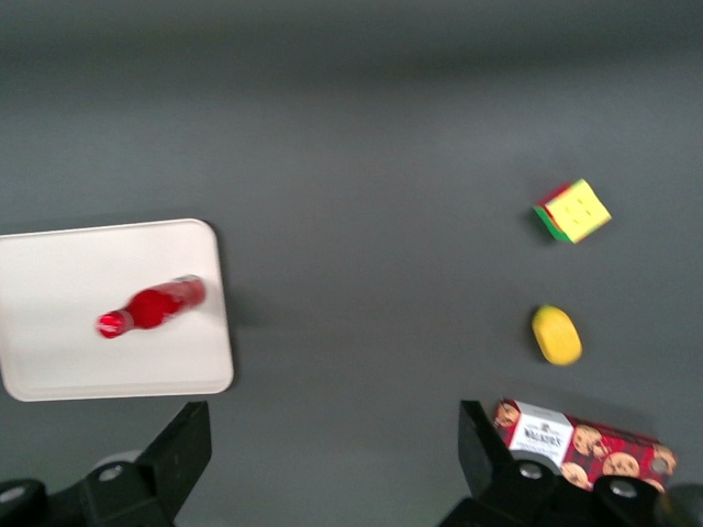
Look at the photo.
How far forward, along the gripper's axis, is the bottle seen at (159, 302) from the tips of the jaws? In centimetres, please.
I'd say 32.5 cm.
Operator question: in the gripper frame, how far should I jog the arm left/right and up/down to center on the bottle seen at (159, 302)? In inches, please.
Go 8.6 in left and 1.3 in down.
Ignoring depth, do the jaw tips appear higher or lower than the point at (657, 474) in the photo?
In the photo, the jaw tips appear higher than the point at (657, 474).
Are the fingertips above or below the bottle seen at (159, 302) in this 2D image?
In the 2D image, the fingertips are below the bottle seen at (159, 302).
